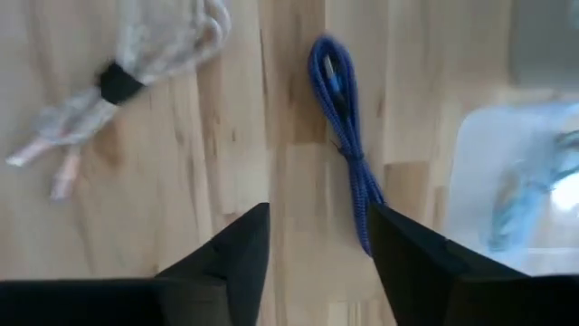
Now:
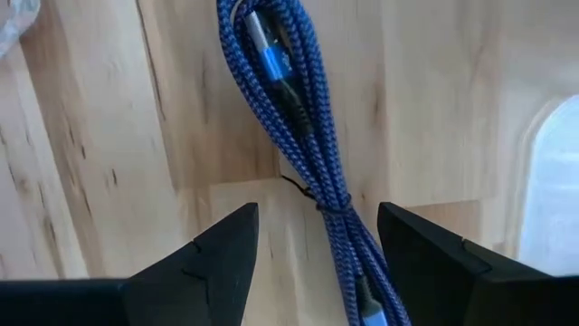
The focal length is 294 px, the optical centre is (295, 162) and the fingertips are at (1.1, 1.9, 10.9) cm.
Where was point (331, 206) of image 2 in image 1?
[355, 157]
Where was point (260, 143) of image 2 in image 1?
[317, 123]
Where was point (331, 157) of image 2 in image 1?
[358, 130]
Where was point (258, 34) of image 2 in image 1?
[329, 68]
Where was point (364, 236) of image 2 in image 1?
[370, 175]
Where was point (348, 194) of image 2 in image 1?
[363, 152]
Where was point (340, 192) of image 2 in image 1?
[360, 150]
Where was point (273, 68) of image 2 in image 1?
[335, 84]
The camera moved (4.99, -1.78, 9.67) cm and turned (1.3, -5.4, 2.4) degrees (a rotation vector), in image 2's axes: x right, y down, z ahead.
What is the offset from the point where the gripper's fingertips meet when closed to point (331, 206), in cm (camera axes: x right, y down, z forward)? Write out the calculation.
Same point in image 1: (355, 157)
Lens distortion: small
With the camera's turn undone = (355, 157) rotated by (-1.3, 5.4, -2.4) degrees = (384, 160)
Shift in x = 384 - 331 = 53 px
Pixels from centre = 384 - 295 = 89 px
Depth = (focal length × move right - pixels from centre × move ahead) / shift = (294 × 4.99 - 89 × 9.67) / 53 = (1467.06 - 860.63) / 53 = 606.43 / 53 = 11.4 cm
Right of the camera = (x - centre x) × depth / focal length = (331 - 295) × 11.4 / 294 = 1.4 cm
Down from the camera = (y - centre y) × depth / focal length = (206 - 162) × 11.4 / 294 = 1.7 cm
From the fingertips = (right, down, depth) - fingertips = (1.4, 1.7, 11.4) - (1.1, 1.9, 10.9) = (0.3, -0.2, 0.5) cm
Between the fingers? maybe
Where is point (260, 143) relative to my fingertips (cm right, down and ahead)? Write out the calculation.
Same point in image 1: (317, 123)
Lens distortion: small
With the camera's turn undone = (317, 123) rotated by (-1.3, 5.4, -2.4) degrees = (344, 128)
Shift in x = 344 - 260 = 84 px
Pixels from centre = 344 - 295 = 49 px
Depth = (focal length × move right - pixels from centre × move ahead) / shift = (294 × 4.99 - 49 × 9.67) / 84 = (1467.06 - 473.83) / 84 = 993.23 / 84 = 11.8 cm
Right of the camera = (x - centre x) × depth / focal length = (260 - 295) × 11.8 / 294 = -1.4 cm
Down from the camera = (y - centre y) × depth / focal length = (143 - 162) × 11.8 / 294 = -0.8 cm
From the fingertips = (right, down, depth) - fingertips = (-1.4, -0.8, 11.8) - (1.1, 1.9, 10.9) = (-2.5, -2.7, 0.9) cm
Between the fingers? no
